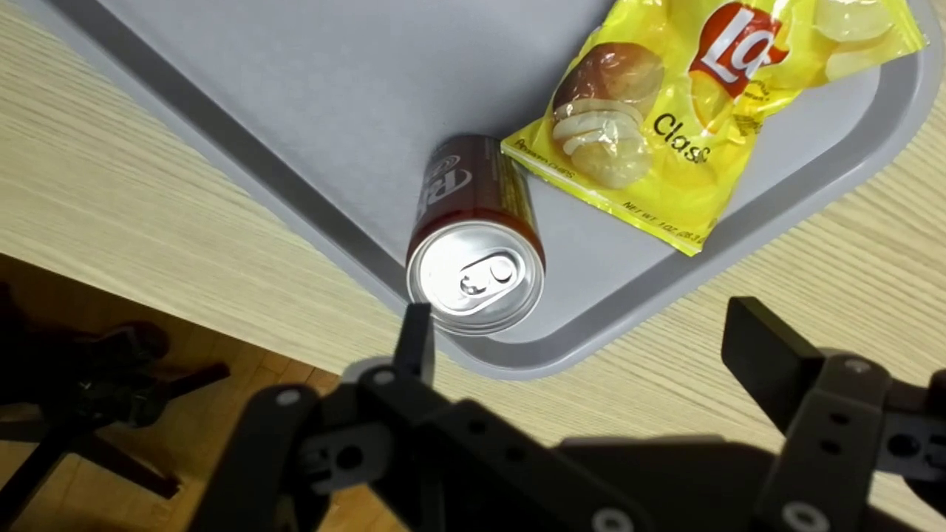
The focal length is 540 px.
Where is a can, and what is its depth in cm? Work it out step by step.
Pixel: (474, 250)
Edges: (412, 234), (538, 234)
Size in the image = 538 - 412 = 126 px
Actual size ≈ 4.9 cm
Depth = focal length × actual size / size in the image = 540 × 4.9 / 126 = 21.0 cm
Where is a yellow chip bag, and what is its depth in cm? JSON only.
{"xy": [691, 67], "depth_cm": 23.0}
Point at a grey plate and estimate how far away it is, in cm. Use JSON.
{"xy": [316, 91], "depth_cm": 27.7}
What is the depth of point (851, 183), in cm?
28.7
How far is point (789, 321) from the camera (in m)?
0.356
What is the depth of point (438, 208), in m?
0.214
